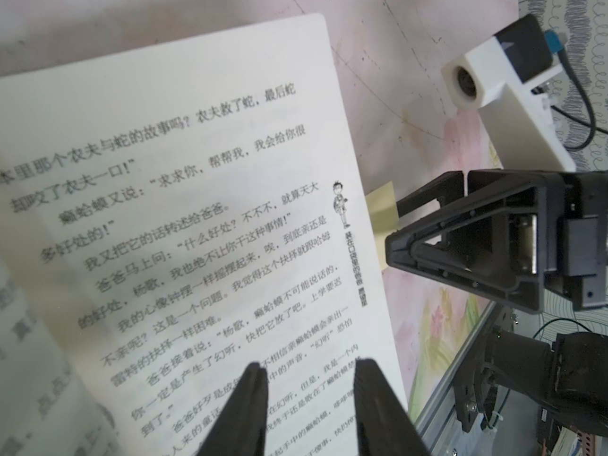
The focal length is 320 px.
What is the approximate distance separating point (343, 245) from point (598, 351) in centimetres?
34.0

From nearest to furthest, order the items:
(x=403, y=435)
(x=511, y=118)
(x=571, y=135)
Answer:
(x=403, y=435), (x=511, y=118), (x=571, y=135)

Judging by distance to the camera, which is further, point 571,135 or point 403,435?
point 571,135

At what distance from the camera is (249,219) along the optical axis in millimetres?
129

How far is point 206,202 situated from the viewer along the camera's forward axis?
0.12 m

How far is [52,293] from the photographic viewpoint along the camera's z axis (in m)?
0.10

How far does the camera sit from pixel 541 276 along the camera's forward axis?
0.16 meters

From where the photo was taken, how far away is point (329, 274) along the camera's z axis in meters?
0.15

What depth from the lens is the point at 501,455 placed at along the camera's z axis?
0.49 meters

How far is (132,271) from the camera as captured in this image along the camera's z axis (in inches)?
4.47

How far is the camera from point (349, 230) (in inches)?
6.03

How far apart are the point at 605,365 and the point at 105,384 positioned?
41.8 cm

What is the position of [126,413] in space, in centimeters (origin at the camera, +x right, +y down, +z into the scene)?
(-6.3, 6.2, 12.1)

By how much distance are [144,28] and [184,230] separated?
0.07 metres

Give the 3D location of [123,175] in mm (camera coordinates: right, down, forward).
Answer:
(-59, -16, 105)

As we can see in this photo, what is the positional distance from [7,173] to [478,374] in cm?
43.4

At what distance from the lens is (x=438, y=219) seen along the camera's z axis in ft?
0.59

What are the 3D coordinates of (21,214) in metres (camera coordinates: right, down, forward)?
(-0.080, -0.004, 0.093)

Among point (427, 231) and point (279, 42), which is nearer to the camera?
point (279, 42)

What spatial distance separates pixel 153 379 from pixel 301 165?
96 mm

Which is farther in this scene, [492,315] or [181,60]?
[492,315]

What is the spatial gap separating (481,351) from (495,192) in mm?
288

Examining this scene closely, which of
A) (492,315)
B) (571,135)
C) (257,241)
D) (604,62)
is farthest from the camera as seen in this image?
(571,135)
